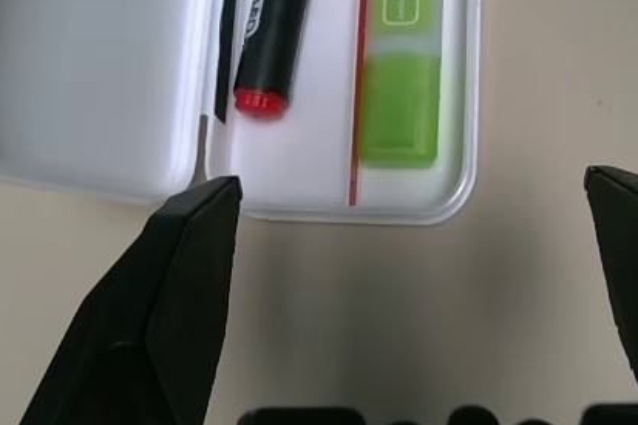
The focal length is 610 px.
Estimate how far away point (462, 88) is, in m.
0.196
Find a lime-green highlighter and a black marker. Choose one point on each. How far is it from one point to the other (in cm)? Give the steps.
Lime-green highlighter: at (403, 44), depth ≈ 19.2 cm
Black marker: at (266, 68), depth ≈ 19.4 cm
Gap in the image plane ≈ 4.4 cm
Depth gap = 19.4 − 19.2 = 0.2 cm
Total distance = √(gap in the image plane² + depth gap²) = √(4.4² + 0.2²) = 4.4 cm
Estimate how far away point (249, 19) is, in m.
0.203
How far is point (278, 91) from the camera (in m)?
0.196
